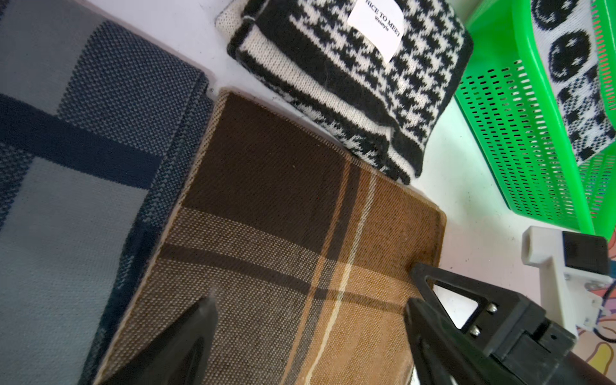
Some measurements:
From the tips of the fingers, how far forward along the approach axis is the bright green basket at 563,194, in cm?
18.2 centimetres
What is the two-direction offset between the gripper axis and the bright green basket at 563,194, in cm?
33.0 centimetres right and 4.3 centimetres down
